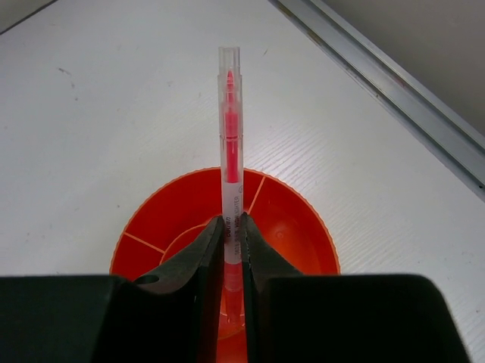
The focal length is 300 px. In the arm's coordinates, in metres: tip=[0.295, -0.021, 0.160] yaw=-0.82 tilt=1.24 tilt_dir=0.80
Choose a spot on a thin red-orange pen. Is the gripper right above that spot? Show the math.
Thin red-orange pen: pixel (229, 144)
Going straight down, the gripper lands at: (233, 222)
Gap right in the image ≈ 0.005 m
Gap up in the image ≈ 0.026 m
Image right, in the arm's axes = (cos(yaw), sin(yaw)) = (cos(-0.82), sin(-0.82)) = (0.682, -0.731)
Image up, in the arm's axes = (-sin(yaw), cos(yaw)) = (0.731, 0.682)
Move = gap right * image right + gap up * image up = 0.005 * (0.682, -0.731) + 0.026 * (0.731, 0.682) = (0.022, 0.014) m
Target = tip + move = (0.295, -0.021) + (0.022, 0.014) = (0.317, -0.007) m
Length of the move = sqrt(0.022^2 + 0.014^2) = 0.026 m
Lined up (within 0.02 m)? 0.026 >= 0.02, so no
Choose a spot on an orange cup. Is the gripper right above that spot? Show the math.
Orange cup: pixel (291, 218)
Going straight down, the gripper lands at: (233, 222)
Gap right in the image ≈ 0.030 m
Gap up in the image ≈ 0.016 m
Image right, in the arm's axes = (cos(yaw), sin(yaw)) = (cos(-0.82), sin(-0.82)) = (0.682, -0.731)
Image up, in the arm's axes = (-sin(yaw), cos(yaw)) = (0.731, 0.682)
Move = gap right * image right + gap up * image up = 0.030 * (0.682, -0.731) + 0.016 * (0.731, 0.682) = (0.032, -0.011) m
Target = tip + move = (0.295, -0.021) + (0.032, -0.011) = (0.327, -0.032) m
Length of the move = sqrt(0.032^2 + (-0.011)^2) = 0.034 m
Lined up (within 0.02 m)? 0.034 >= 0.02, so no
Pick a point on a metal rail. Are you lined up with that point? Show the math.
Metal rail: pixel (394, 82)
Going straight down, the gripper lands at: (233, 222)
Gap right in the image ≈ 0.156 m
Gap up in the image ≈ 0.188 m
Image right, in the arm's axes = (cos(yaw), sin(yaw)) = (cos(-0.82), sin(-0.82)) = (0.682, -0.731)
Image up, in the arm's axes = (-sin(yaw), cos(yaw)) = (0.731, 0.682)
Move = gap right * image right + gap up * image up = 0.156 * (0.682, -0.731) + 0.188 * (0.731, 0.682) = (0.244, 0.014) m
Target = tip + move = (0.295, -0.021) + (0.244, 0.014) = (0.539, -0.007) m
Length of the move = sqrt(0.244^2 + 0.014^2) = 0.244 m
Lined up (within 0.02 m)? 0.244 >= 0.02, so no
